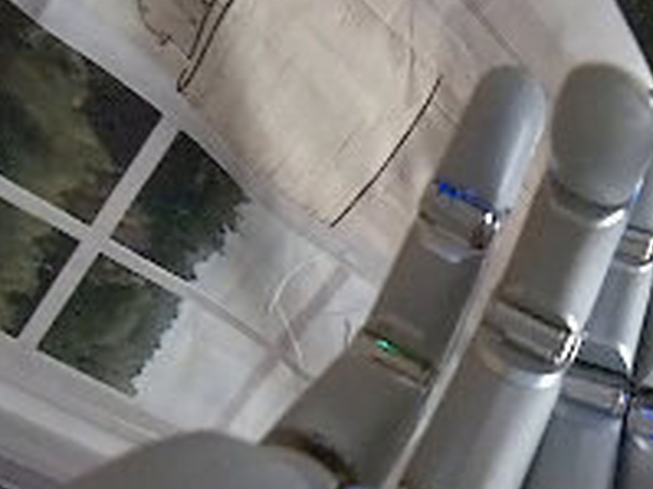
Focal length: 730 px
Query: How far back from the lens is the spot at pixel x=313, y=342, in centimeters? Roughly is fine. Leave out the unit.
Result: 53
Query: Depth estimate for the spot at pixel x=441, y=47, please. Report lengths in centimeters. Roughly is fine. Leave out the unit.
Result: 44
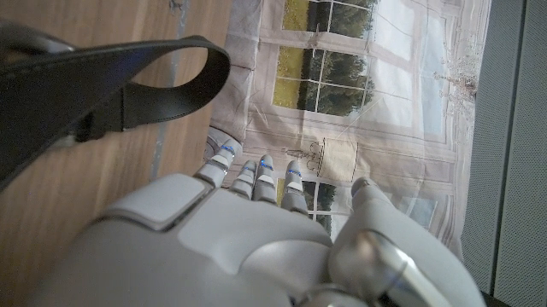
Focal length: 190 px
Query: How far back from the lens is the spot at pixel x=304, y=66, in centimeters? Roughly is fine. Leave out the unit.
Result: 52
Query: Depth estimate for the spot at pixel x=142, y=83, please. Report lengths in centimeters. Roughly is fine. Leave out the unit.
Result: 18
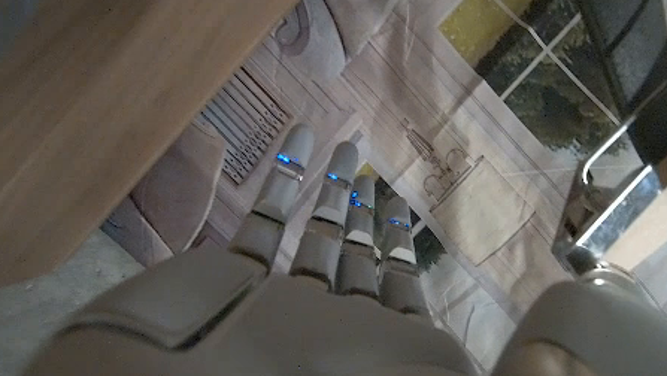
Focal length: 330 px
Query: How far back from the lens is the spot at pixel x=197, y=117, in centimeters? Roughly is fine. Leave out the unit.
Result: 56
Query: Depth estimate for the spot at pixel x=30, y=29, please. Report lengths in centimeters. Roughly is fine. Leave out the unit.
Result: 29
